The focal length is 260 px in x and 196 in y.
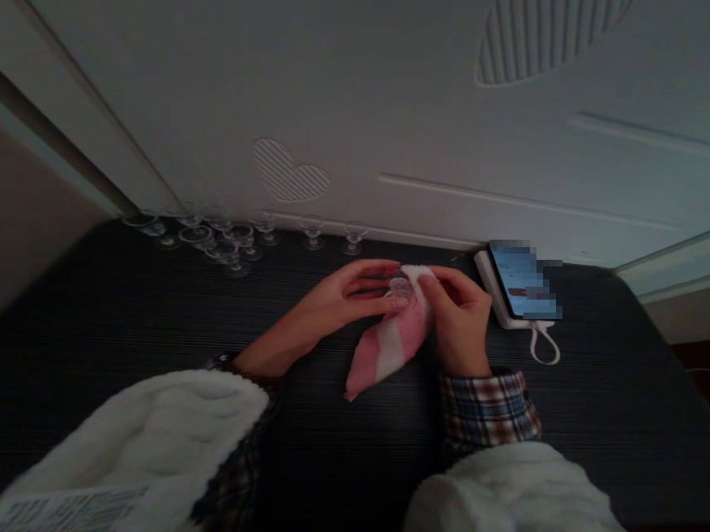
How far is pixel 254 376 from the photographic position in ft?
0.641

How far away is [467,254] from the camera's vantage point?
39.3 centimetres

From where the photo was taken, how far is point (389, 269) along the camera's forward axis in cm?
26.6

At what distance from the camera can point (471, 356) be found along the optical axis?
21.8 cm

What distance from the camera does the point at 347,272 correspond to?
24.0cm

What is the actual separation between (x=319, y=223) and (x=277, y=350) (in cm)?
20.3

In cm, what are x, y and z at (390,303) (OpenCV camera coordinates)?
(3.0, 4.2, 21.0)

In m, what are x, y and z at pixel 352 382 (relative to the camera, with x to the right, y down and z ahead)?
(-0.002, 0.147, 0.245)

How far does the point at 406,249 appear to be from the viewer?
40.5 centimetres

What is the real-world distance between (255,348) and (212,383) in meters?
0.036

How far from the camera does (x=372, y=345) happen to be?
0.265 m

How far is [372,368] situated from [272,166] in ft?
0.954

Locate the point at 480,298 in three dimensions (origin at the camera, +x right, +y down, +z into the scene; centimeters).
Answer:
(11.7, 4.0, 22.7)

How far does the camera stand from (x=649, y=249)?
1.111 feet

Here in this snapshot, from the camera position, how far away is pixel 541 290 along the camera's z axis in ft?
1.011
